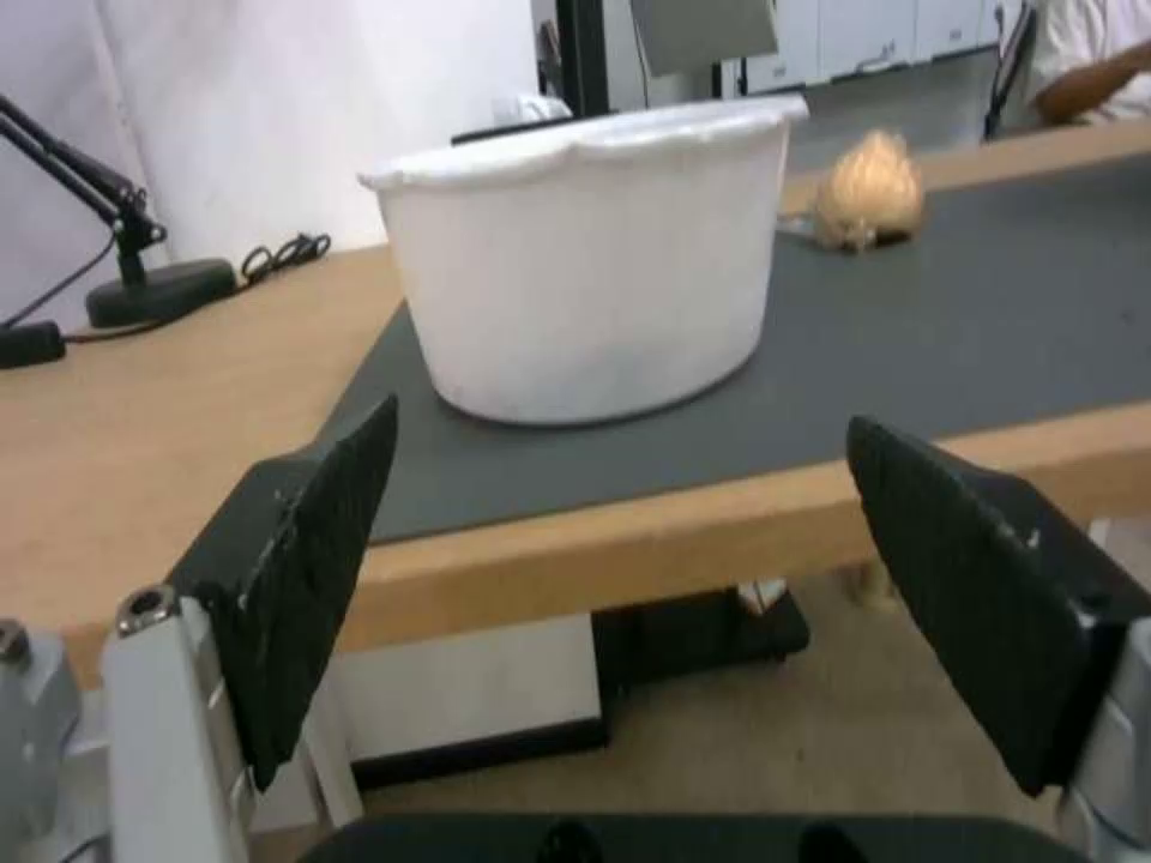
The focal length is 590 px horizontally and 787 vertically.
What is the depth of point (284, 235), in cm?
82.6
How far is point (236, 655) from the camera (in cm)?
7.8
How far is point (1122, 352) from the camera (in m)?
0.29
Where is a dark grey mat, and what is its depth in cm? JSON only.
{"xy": [1019, 313], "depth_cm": 34.1}
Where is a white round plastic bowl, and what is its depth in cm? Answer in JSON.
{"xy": [588, 264], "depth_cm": 25.6}
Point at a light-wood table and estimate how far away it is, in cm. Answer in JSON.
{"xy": [157, 421], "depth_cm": 39.2}
